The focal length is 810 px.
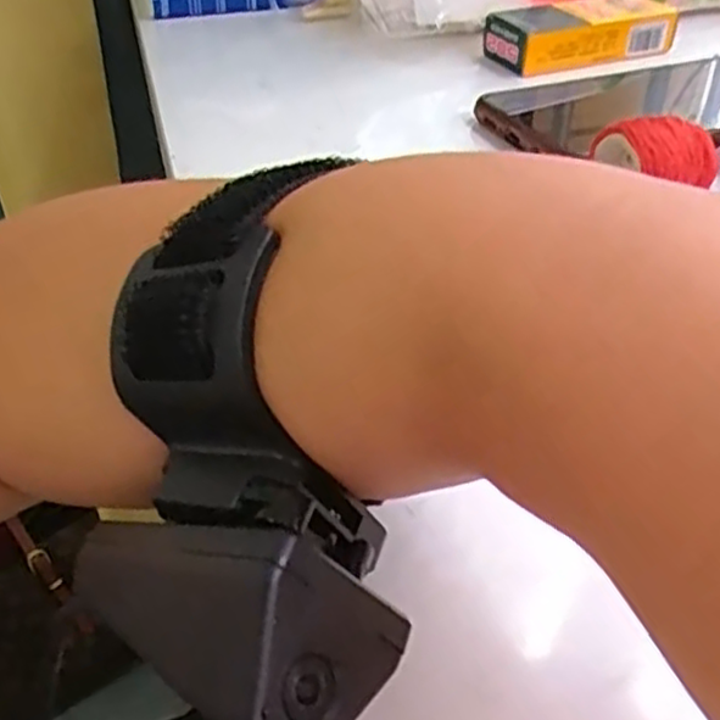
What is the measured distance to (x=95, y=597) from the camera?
96.1 cm

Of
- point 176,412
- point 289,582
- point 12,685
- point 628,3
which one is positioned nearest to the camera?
point 289,582

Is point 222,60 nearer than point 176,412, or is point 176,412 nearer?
point 176,412

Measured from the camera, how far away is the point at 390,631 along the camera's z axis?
0.141m

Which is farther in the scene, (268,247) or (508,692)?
(508,692)

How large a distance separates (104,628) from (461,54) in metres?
0.808

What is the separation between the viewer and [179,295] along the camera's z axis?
0.472 feet

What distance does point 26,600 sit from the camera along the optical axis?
938 millimetres

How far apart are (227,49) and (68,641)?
0.741 meters

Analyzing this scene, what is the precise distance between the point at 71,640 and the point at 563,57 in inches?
33.56

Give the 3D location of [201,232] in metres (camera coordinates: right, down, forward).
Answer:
(-0.029, -0.024, 0.148)

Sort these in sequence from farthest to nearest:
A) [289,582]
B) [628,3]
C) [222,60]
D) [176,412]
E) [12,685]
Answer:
[12,685], [222,60], [628,3], [176,412], [289,582]

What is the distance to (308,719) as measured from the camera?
0.129 metres

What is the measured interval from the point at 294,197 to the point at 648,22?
1.182 ft

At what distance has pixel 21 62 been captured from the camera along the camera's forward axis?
867 mm

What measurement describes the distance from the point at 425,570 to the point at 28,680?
0.888m

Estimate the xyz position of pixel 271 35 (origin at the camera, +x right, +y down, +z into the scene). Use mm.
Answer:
(-57, -207, 510)

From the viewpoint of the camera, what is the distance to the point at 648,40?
440 millimetres

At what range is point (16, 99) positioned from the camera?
3.101ft

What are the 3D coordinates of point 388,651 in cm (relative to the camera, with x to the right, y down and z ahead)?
(0.5, 4.9, 14.0)

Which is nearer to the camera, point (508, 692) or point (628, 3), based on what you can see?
point (508, 692)

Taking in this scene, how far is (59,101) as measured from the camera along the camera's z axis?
3.210 feet

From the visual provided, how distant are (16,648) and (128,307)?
91.7 centimetres
